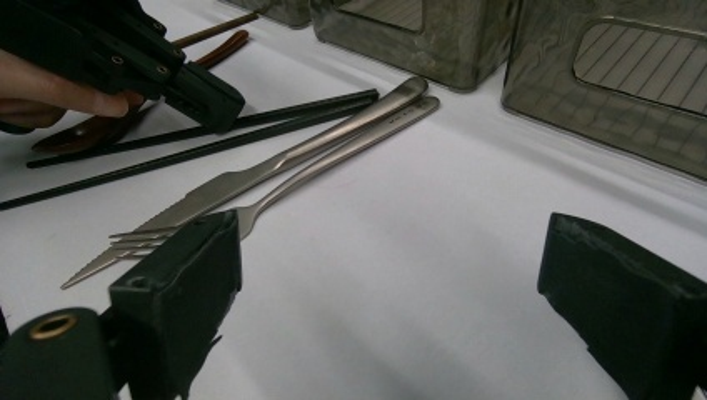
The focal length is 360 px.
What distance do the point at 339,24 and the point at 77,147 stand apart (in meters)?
0.202

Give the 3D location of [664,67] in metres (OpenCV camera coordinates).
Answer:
(0.188, -0.080, 0.218)

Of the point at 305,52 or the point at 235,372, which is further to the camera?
the point at 305,52

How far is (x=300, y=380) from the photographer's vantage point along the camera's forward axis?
5.29 inches

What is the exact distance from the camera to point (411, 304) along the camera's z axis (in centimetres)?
14.7

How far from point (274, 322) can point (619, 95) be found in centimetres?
18.8

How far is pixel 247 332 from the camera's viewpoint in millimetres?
149

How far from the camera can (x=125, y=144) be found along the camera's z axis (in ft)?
0.794

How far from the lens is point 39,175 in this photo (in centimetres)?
23.9

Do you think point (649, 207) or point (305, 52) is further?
point (305, 52)

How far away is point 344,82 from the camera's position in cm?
25.5

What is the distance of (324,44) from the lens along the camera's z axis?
0.295 m

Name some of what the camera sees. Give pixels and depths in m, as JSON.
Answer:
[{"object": "brown spoon", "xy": [99, 129], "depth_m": 0.247}, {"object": "knife", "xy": [274, 170], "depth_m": 0.203}, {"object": "fork", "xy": [334, 157], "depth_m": 0.204}]

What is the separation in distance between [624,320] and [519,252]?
8.9cm

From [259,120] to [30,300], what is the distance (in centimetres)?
15.2

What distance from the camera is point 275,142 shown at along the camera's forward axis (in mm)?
226

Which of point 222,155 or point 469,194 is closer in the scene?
point 469,194

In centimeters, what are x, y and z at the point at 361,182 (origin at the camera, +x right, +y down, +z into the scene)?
(0.4, -0.9, 19.4)
